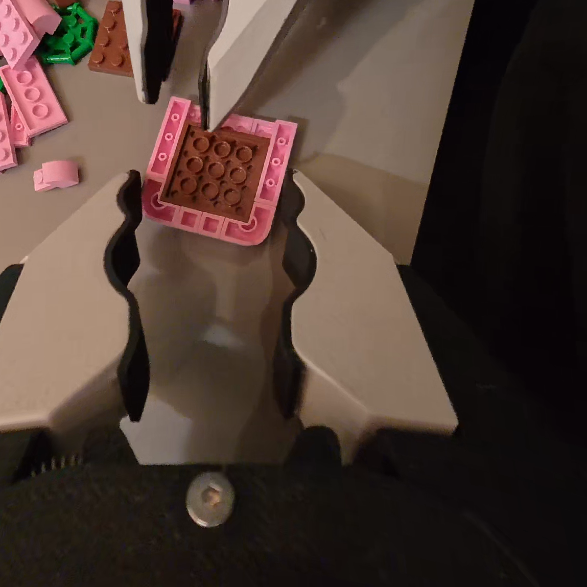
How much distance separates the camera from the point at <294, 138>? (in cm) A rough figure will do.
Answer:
Around 15 centimetres.
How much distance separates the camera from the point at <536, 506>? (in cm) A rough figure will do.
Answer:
Around 7 centimetres.
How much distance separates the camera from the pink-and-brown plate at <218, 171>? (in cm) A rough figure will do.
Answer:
Around 14 centimetres.
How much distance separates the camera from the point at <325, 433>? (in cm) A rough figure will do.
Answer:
Around 7 centimetres.
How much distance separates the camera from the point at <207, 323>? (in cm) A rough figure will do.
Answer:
Around 15 centimetres.
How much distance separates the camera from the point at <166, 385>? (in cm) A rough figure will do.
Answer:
Around 14 centimetres.
